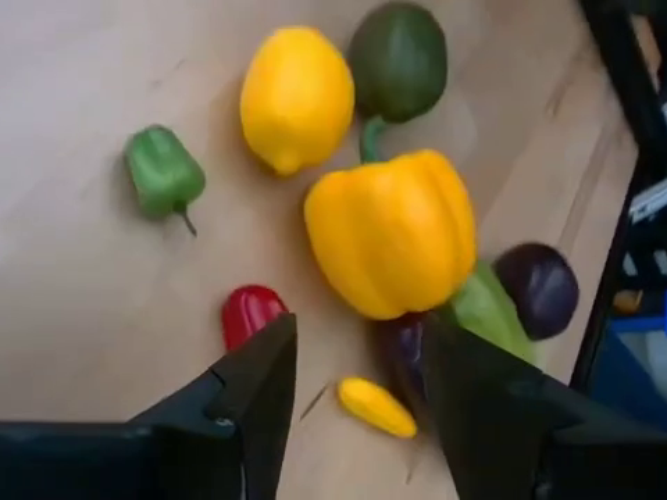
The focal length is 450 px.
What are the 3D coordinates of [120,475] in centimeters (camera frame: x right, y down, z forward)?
(-1.7, 1.8, 3.5)

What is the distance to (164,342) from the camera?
0.187 m

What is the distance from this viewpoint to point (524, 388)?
2.68 inches

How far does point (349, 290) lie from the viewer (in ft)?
0.736

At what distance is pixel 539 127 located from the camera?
43.9cm

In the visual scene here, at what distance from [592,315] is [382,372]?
0.315 metres

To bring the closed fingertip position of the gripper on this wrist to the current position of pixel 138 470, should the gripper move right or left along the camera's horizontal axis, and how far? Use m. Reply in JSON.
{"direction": "left", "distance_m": 0.019}

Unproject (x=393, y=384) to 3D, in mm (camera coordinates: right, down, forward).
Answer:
(36, 82, 276)

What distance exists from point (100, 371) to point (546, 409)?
6.43 inches

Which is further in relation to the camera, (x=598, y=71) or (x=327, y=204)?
(x=598, y=71)

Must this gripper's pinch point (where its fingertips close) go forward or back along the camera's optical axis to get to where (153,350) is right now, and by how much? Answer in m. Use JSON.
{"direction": "forward", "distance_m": 0.074}

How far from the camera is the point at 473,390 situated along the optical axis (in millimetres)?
73

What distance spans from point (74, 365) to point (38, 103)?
101mm

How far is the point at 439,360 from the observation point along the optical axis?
88 mm

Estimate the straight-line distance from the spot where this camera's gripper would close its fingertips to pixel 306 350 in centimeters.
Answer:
13.2

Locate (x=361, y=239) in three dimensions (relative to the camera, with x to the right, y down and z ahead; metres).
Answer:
(0.013, -0.005, 0.208)

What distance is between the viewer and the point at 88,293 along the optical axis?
0.169 meters

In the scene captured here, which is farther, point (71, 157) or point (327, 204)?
point (327, 204)

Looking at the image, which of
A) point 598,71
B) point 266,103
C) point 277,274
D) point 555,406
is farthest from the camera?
point 598,71

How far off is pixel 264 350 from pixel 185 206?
12.3cm

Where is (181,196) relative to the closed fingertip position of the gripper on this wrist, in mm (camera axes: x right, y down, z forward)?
(-65, -42, 71)

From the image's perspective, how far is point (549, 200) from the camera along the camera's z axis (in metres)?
0.439

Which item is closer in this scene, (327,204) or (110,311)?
(110,311)

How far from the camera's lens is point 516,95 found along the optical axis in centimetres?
41.3

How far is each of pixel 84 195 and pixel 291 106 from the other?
0.307ft

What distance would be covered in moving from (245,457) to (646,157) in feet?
2.361

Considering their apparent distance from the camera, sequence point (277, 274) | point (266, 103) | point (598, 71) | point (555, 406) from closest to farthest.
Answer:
point (555, 406), point (266, 103), point (277, 274), point (598, 71)
